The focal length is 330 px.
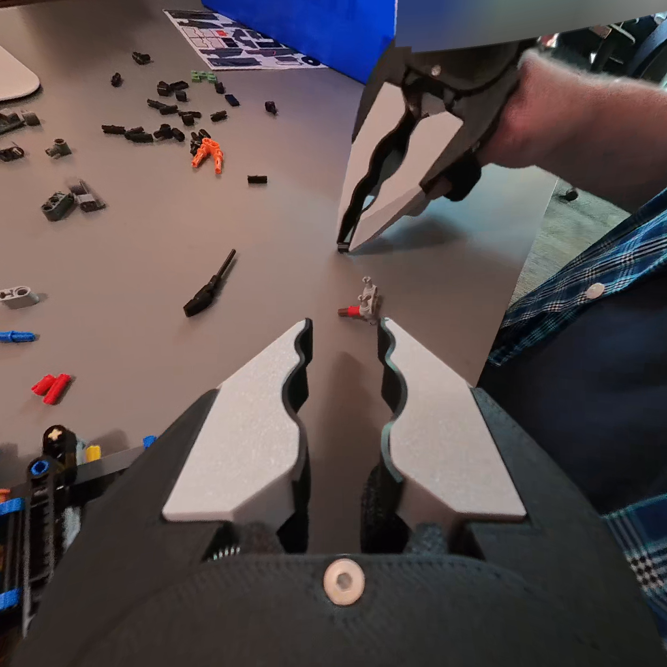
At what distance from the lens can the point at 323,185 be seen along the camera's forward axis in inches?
11.65

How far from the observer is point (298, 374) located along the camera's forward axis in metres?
0.103

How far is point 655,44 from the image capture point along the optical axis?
1318mm

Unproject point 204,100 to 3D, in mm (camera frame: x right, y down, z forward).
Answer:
(-124, -224, 341)

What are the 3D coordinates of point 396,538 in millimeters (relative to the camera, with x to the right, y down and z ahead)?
(30, 98, 147)

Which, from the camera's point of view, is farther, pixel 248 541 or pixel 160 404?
pixel 160 404

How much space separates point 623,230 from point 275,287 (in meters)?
0.248

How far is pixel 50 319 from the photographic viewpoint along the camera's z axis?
7.31 inches

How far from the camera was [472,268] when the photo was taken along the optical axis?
266 millimetres

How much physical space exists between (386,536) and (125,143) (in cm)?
34.2

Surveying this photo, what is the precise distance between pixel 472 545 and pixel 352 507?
109 millimetres

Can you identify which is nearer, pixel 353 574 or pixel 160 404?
pixel 353 574

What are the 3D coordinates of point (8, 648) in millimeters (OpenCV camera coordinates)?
(-104, 102, 102)

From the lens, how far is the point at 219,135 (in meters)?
0.312

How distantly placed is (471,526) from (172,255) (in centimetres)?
22.9

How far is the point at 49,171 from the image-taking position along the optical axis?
9.86 inches

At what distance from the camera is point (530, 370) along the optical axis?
7.56 inches

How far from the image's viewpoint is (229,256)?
0.224m

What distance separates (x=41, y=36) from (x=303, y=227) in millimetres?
347

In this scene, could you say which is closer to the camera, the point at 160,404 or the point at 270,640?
the point at 270,640

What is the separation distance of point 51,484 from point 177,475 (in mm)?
82
